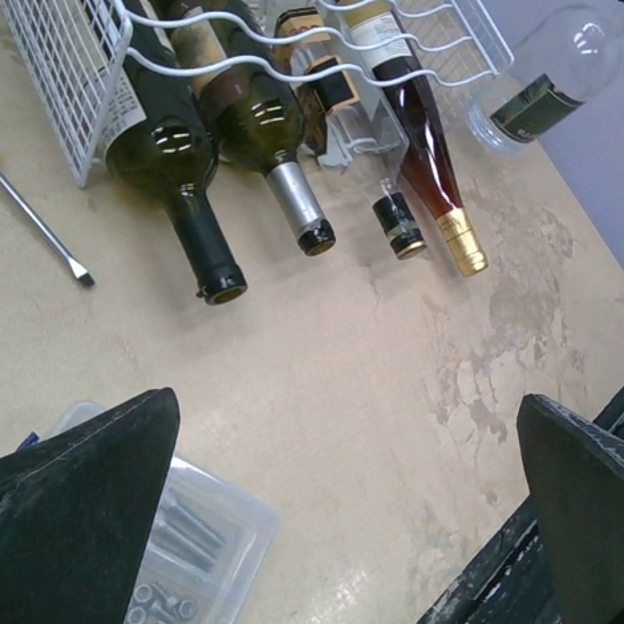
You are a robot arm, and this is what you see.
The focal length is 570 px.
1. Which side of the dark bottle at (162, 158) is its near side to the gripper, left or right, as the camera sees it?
Right.
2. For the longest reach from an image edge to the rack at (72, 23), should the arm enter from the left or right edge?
Right.
